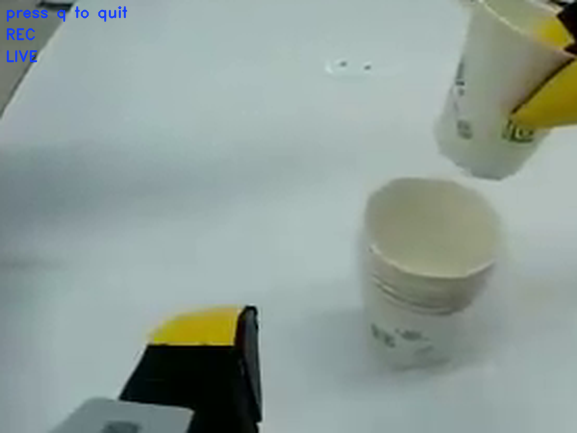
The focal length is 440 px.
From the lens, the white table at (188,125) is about 49 centimetres away.
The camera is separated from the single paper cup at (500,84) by 18 centimetres.
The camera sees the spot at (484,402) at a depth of 26 centimetres.
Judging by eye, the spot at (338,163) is 44 centimetres from the camera.
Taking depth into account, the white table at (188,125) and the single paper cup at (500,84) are 38 centimetres apart.
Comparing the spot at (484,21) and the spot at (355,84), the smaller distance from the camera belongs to the spot at (484,21).
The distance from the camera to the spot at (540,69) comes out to 16 centimetres.
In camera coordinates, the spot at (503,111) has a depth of 18 centimetres.
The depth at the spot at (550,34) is 16 centimetres.
